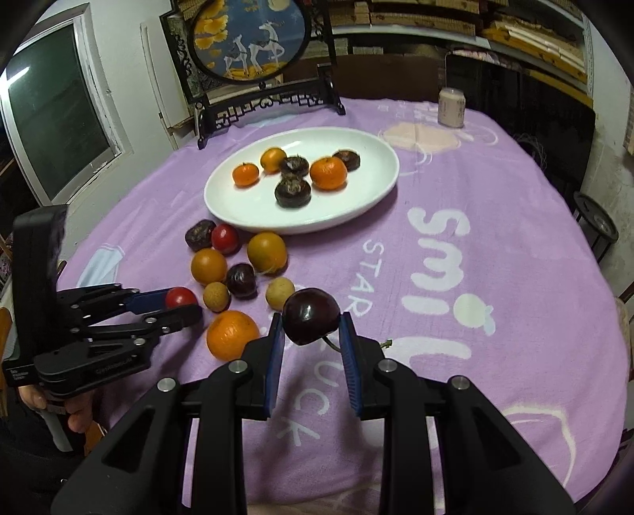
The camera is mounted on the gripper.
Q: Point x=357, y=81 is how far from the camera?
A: 97.0 cm
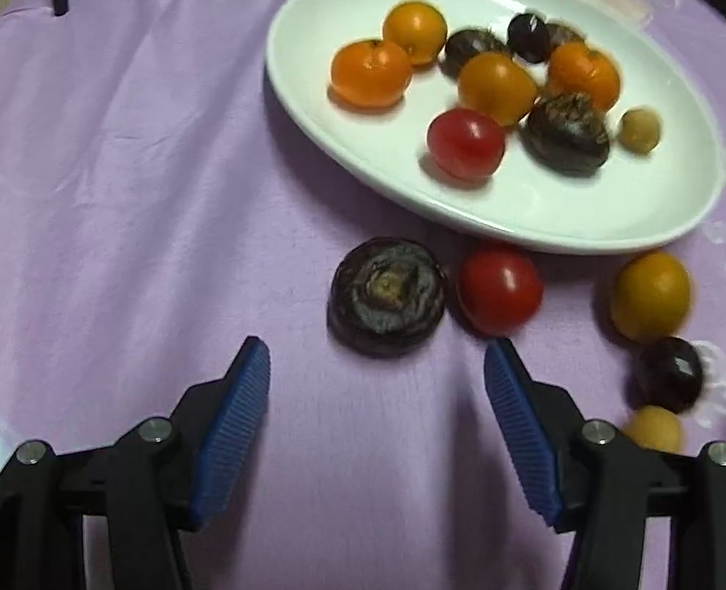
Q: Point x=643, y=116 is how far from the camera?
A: 18.9 cm
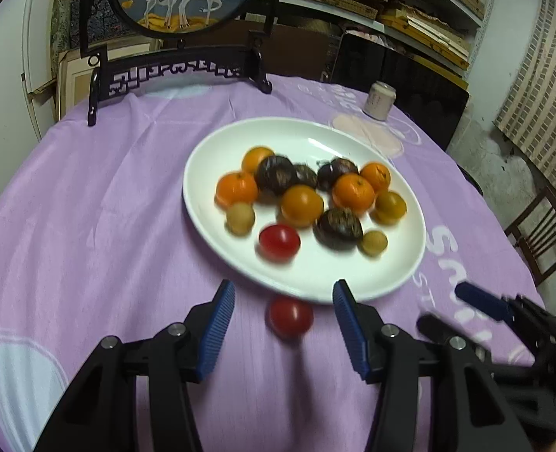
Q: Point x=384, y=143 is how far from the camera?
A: 40.6 cm
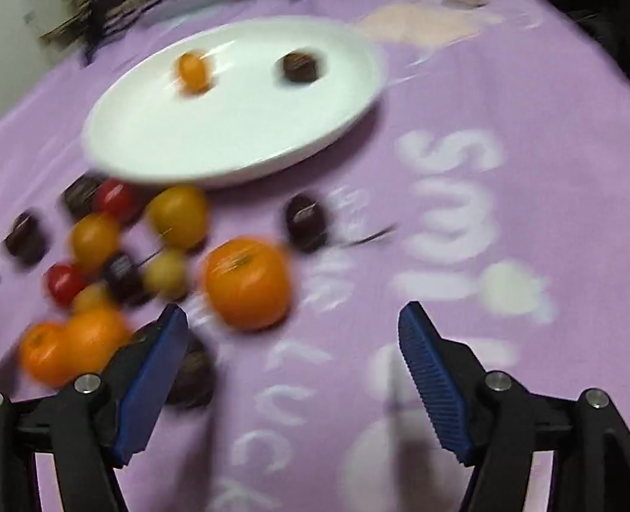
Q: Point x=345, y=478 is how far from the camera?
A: 13.2 cm
